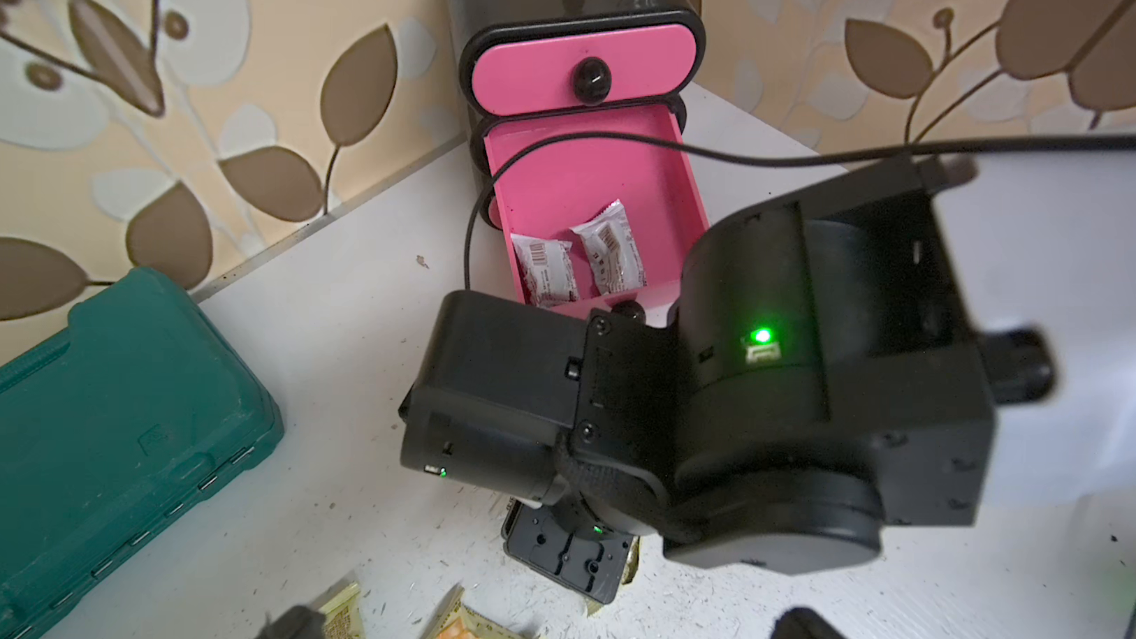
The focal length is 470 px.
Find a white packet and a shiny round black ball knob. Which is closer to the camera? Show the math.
White packet: at (608, 240), depth ≈ 43.0 cm
Shiny round black ball knob: at (594, 72), depth ≈ 36.3 cm
Comparison: 36.3 < 43.0
Closer: shiny round black ball knob
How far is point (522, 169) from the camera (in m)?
0.433
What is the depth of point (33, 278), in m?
0.371
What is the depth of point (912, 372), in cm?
9.5
